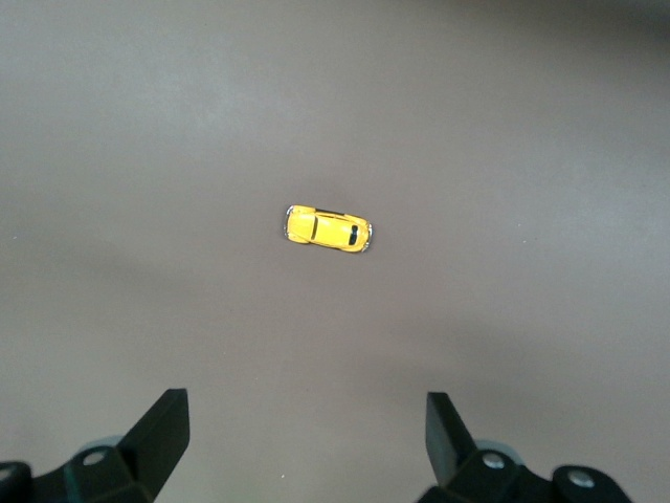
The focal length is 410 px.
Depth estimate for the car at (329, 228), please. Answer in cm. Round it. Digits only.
50
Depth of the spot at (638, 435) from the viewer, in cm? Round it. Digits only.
55
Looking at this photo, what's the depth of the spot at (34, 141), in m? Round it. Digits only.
0.54
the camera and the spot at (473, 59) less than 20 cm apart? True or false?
False
